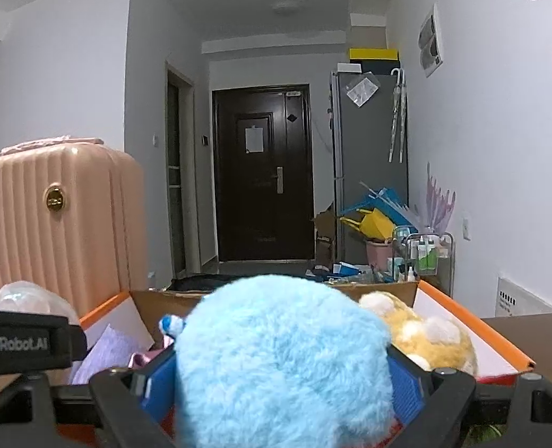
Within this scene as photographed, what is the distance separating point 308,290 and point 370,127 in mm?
2837

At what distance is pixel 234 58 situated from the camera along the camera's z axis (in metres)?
4.469

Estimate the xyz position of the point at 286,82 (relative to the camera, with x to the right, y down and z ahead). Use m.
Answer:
(0.122, -1.668, 4.459)

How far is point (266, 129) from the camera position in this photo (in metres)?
4.573

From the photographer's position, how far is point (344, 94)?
2.781 m

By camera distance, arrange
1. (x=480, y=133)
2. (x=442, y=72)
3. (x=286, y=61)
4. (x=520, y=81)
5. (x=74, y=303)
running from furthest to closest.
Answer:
(x=286, y=61) → (x=442, y=72) → (x=480, y=133) → (x=520, y=81) → (x=74, y=303)

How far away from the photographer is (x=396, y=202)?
2292 millimetres

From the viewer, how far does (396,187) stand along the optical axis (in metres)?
2.815

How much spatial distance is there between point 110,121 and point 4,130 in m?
1.051

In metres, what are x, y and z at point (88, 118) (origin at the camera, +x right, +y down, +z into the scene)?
(-1.319, -0.768, 2.511)

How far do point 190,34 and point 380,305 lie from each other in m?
4.282

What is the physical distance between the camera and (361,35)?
10.912ft

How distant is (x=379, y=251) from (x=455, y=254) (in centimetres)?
69.7

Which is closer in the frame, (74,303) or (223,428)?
(223,428)

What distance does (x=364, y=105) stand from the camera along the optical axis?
2.774 metres

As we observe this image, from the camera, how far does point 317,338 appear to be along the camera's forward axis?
11.8 centimetres

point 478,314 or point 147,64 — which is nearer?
point 478,314

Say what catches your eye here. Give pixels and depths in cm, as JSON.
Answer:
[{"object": "fluffy blue plush", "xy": [282, 362], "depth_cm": 11.2}, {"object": "yellow plush", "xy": [431, 341], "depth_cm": 21.1}]
